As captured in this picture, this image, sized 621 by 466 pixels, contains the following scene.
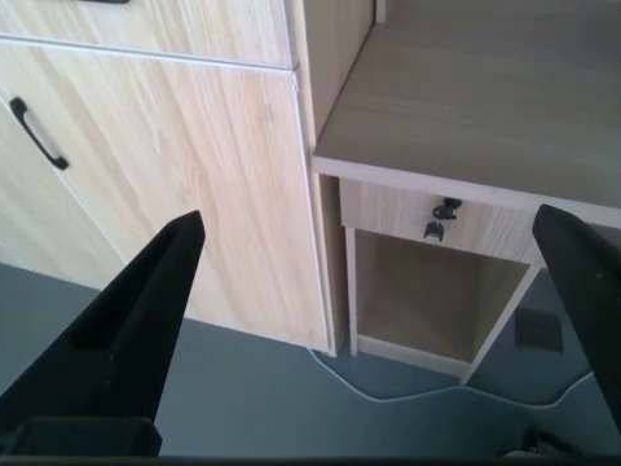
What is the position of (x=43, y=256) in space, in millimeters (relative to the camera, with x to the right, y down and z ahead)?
(-642, 59, 1057)

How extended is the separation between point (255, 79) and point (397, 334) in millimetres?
693

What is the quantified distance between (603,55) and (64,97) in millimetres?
744

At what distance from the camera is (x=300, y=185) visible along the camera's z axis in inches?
22.12

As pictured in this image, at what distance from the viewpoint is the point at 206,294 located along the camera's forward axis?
917mm

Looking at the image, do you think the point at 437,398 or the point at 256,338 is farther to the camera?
the point at 256,338

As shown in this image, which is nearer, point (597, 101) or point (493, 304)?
point (597, 101)

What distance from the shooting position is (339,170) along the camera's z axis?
1.695 ft

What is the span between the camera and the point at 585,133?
506 mm

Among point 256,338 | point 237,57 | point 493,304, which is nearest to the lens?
point 237,57

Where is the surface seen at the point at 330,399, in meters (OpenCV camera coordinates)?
(0.049, 0.399, 1.020)

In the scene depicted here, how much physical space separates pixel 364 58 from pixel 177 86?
283 millimetres

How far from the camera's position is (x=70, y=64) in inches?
20.42

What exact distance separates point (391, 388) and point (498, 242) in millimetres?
597

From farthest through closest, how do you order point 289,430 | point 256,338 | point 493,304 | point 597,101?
point 256,338 > point 289,430 > point 493,304 > point 597,101

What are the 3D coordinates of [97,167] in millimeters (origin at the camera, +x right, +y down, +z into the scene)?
(-324, -99, 670)

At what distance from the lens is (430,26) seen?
67.7cm

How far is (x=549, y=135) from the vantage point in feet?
1.671

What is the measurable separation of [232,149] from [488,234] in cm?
34.4

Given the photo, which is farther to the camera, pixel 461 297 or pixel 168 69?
pixel 461 297

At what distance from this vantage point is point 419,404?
0.997 meters

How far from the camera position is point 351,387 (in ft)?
3.389

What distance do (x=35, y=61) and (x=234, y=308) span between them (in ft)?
1.874
